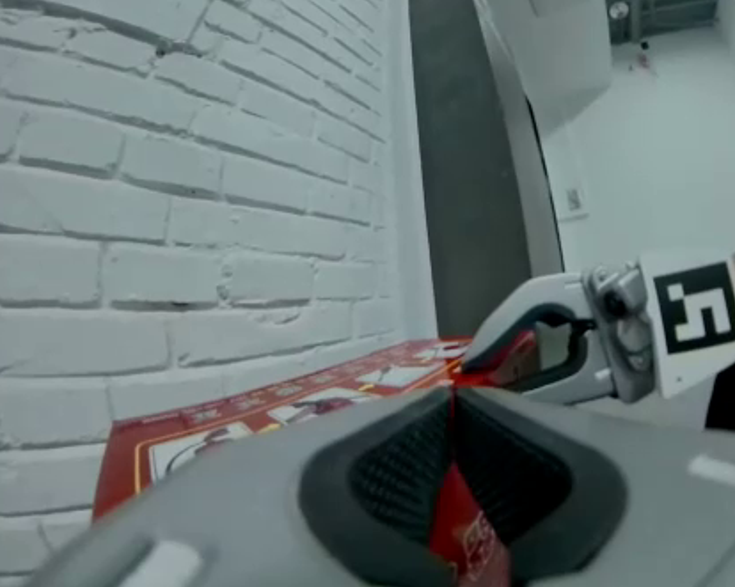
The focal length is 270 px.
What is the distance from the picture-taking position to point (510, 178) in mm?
414

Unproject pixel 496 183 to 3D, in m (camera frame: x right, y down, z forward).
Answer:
(0.236, -0.207, 0.434)

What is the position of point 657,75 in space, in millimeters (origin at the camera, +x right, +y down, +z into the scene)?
(3455, -2703, 1377)

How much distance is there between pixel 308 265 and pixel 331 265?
0.134ft

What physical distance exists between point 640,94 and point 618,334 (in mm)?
4139

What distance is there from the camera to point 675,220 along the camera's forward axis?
1640 mm

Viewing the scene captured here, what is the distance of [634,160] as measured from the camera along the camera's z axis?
6.033 feet

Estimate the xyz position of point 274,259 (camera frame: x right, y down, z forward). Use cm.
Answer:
(-12.3, -4.2, 35.5)

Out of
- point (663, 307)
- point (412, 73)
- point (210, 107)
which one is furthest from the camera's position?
point (412, 73)

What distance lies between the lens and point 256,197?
1.090 feet

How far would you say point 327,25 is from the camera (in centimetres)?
39.7

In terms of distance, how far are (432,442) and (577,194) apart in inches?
139.50

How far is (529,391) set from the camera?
6.07 inches

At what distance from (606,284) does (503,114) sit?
1.532 feet

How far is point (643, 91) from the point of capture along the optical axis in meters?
1.558

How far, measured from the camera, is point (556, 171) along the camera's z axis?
2.517 meters

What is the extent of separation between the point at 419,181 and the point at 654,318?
0.512 m

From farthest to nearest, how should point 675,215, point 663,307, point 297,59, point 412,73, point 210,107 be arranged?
point 675,215
point 412,73
point 297,59
point 210,107
point 663,307

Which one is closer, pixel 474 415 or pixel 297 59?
pixel 474 415

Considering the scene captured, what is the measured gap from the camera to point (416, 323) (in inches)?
20.76

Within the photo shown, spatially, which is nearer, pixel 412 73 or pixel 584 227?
pixel 412 73

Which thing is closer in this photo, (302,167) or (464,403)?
(464,403)

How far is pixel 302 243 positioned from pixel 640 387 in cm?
40.4
